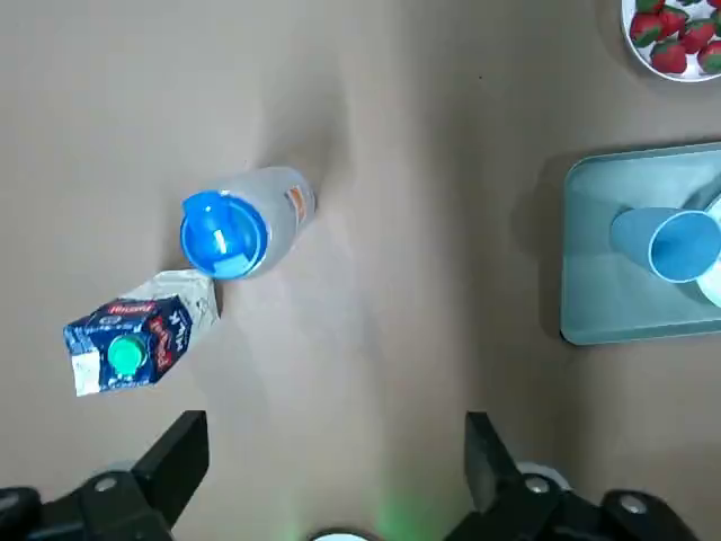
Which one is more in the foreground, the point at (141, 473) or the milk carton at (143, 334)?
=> the point at (141, 473)
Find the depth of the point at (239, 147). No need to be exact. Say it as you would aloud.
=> twenty-one inches
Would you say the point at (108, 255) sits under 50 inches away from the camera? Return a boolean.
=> true
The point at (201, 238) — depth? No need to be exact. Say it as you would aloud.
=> twelve inches
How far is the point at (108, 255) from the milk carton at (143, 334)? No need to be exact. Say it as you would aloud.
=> nine inches
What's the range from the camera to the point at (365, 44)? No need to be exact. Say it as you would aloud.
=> twenty inches
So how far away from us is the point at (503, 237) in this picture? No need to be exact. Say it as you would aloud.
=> twenty-two inches
